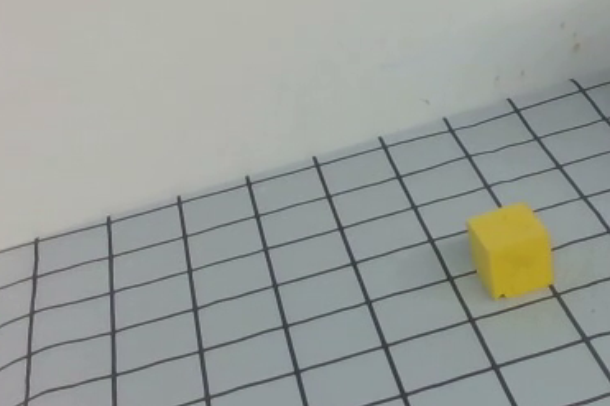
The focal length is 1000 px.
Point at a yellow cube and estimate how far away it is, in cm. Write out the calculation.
Pixel: (507, 237)
Edge pixels: (498, 208), (525, 293)
Apparent span = √((525 - 498)² + (293 - 208)²) = 89 px
Actual span ≈ 4.9 cm
Distance from the camera = focal length × actual span / apparent span = 1000 × 4.9 / 89 = 55.1 cm
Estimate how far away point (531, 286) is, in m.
0.549
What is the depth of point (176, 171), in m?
0.682
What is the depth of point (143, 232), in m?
0.662
